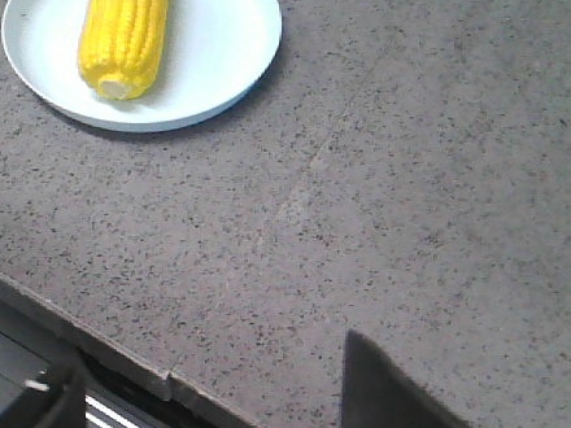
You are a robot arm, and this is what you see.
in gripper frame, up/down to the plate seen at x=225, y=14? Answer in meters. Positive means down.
-0.054
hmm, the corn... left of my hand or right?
left
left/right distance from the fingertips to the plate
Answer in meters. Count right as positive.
0.008
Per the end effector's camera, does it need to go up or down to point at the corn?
up
